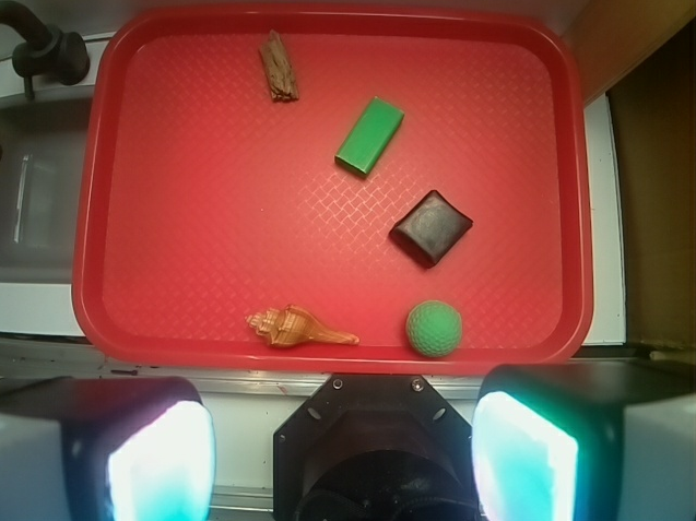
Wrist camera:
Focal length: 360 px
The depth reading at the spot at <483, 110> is 31.1 cm.
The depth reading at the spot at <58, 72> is 29.2 cm.
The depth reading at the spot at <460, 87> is 31.2 cm.
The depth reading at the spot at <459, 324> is 27.0 cm.
